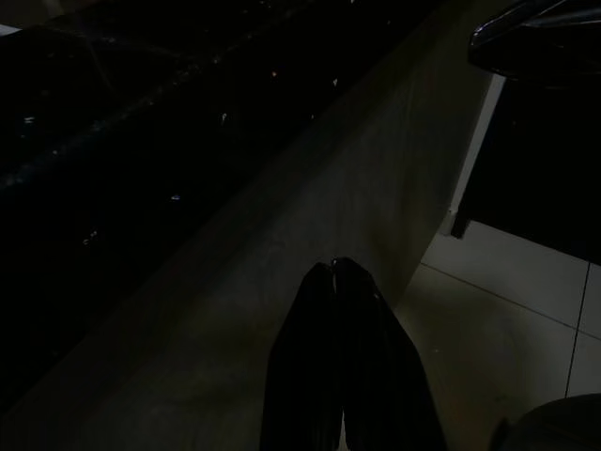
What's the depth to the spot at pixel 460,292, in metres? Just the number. 0.976
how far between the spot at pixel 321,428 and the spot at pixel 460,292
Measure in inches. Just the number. 39.4
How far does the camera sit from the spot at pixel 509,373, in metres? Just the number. 0.833
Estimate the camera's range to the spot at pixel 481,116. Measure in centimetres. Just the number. 86.7
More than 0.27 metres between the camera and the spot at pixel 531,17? Nope
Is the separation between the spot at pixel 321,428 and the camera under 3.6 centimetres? Nope
